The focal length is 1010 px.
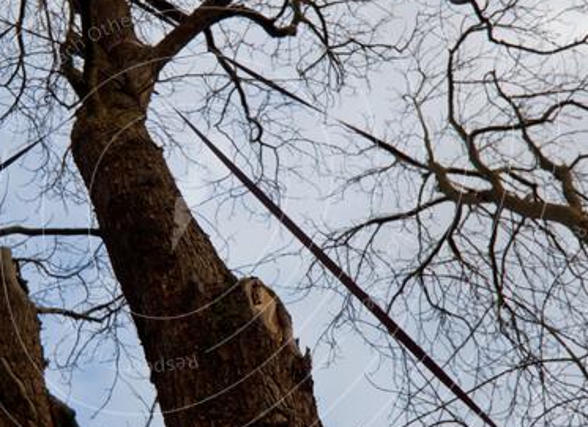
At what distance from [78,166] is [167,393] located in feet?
3.72

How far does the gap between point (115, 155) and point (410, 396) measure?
1.38m

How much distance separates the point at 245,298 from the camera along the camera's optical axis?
310cm

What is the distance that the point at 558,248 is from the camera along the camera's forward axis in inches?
176

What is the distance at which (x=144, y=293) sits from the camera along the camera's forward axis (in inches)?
129

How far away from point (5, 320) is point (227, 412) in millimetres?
1020

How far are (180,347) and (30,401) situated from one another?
0.56 m

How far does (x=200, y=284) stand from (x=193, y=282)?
26 millimetres

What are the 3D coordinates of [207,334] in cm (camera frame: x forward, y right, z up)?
(310, -27, -37)

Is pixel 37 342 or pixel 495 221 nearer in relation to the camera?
pixel 37 342

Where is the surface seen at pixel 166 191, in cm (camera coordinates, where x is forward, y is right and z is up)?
(352, -45, 8)

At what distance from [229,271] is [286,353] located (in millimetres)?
409

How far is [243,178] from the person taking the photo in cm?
448

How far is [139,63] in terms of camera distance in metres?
4.12

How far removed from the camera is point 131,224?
134 inches

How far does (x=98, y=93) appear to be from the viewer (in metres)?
3.96

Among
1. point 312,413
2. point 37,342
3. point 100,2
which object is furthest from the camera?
point 100,2

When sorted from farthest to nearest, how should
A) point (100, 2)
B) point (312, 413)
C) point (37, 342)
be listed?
point (100, 2) > point (37, 342) > point (312, 413)

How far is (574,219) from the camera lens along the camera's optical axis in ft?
15.4

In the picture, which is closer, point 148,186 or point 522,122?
point 148,186

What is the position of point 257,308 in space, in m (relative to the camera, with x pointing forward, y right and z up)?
(3.10, -0.11, -0.29)

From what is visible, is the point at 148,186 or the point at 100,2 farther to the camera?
the point at 100,2

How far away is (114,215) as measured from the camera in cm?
346
